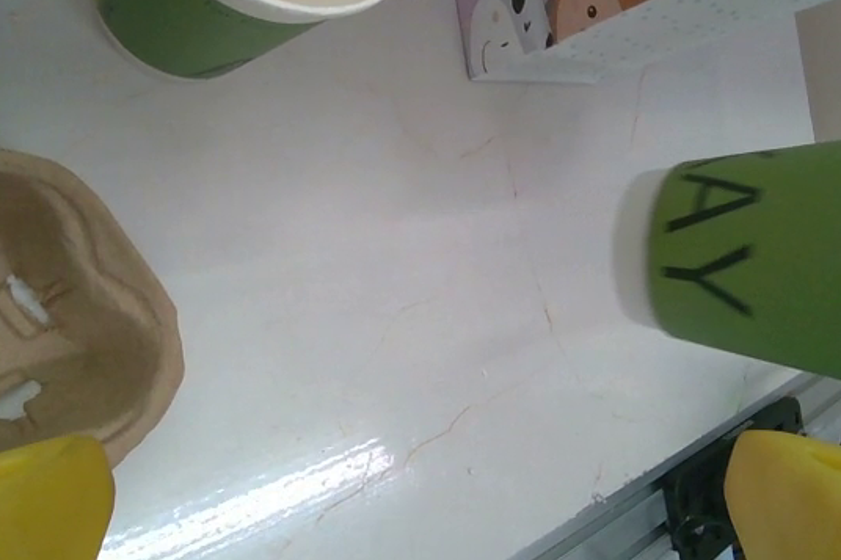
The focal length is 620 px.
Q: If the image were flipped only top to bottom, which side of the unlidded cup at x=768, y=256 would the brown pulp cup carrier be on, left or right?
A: Left
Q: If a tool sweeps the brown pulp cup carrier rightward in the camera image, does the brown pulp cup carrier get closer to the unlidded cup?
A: Yes
